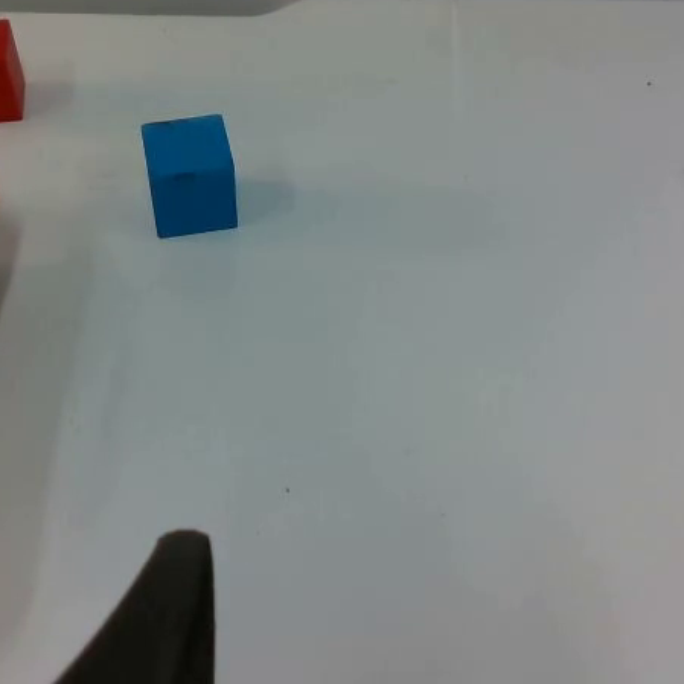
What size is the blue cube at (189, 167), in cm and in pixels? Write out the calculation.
Actual span ≈ 6.9 cm
Edge pixels: (182, 117), (200, 233)
Apparent span = √((200 - 182)² + (233 - 117)²) = 117 px
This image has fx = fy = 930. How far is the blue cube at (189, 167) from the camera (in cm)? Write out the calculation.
Depth = focal length · actual span / apparent span = 930 · 6.9 / 117 = 54.8 cm
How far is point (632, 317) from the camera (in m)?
0.514
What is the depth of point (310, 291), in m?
0.534
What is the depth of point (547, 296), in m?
0.526
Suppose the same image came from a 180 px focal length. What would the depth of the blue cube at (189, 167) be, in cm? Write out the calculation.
Depth = focal length · actual span / apparent span = 180 · 6.9 / 117 = 10.6 cm
